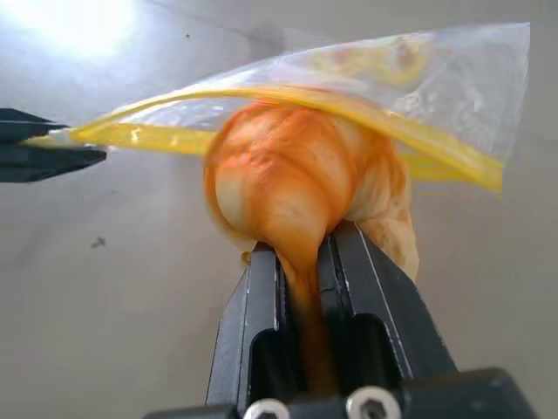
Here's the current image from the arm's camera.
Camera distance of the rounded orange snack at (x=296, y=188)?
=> 0.072 metres
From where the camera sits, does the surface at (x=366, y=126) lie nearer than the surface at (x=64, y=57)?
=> Yes
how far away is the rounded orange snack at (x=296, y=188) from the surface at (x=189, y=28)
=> 0.284 metres
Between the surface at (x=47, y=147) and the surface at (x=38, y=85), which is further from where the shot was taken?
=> The surface at (x=38, y=85)
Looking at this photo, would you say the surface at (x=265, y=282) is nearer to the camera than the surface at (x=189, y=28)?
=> Yes
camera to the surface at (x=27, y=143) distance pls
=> 0.152 metres
